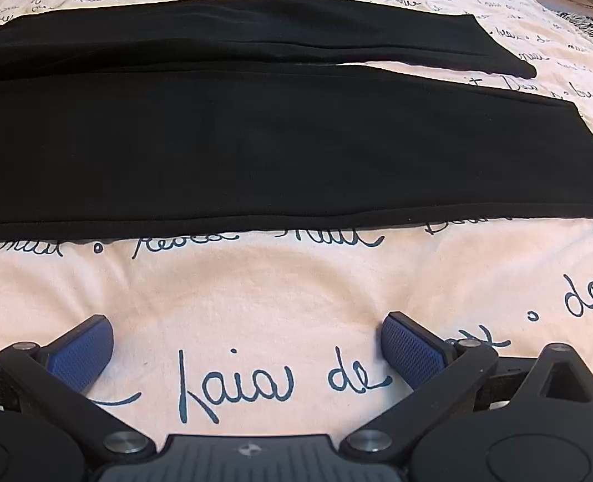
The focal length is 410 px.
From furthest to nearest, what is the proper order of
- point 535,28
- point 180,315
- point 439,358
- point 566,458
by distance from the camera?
1. point 535,28
2. point 180,315
3. point 439,358
4. point 566,458

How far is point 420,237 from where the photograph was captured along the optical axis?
16.6 cm

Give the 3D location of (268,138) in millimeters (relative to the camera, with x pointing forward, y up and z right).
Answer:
(177, 45, -12)

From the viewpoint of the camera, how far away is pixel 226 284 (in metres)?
0.140

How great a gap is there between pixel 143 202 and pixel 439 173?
5.14 inches

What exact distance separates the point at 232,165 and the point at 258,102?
5.1 centimetres

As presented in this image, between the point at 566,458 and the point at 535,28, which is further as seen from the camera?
the point at 535,28

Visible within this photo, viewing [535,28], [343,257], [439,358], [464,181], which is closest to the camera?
[439,358]

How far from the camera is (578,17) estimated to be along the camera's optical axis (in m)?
0.796

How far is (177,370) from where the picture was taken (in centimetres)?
11.9

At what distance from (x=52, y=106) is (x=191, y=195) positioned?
0.355 ft

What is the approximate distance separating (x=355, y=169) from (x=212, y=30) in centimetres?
18.7

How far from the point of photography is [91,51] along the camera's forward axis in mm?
229

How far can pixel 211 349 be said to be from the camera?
4.92 inches

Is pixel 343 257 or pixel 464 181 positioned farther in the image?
pixel 464 181

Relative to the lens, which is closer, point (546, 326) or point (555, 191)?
point (546, 326)

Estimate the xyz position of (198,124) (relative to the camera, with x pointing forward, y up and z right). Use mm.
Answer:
(178, 53, -44)

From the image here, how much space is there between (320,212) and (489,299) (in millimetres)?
74

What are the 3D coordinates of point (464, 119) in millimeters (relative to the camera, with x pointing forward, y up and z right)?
(212, 67, 95)

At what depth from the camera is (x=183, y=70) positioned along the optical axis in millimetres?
227

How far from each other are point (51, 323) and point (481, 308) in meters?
0.153

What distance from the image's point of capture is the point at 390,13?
335 millimetres

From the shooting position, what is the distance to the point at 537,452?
1.99 inches
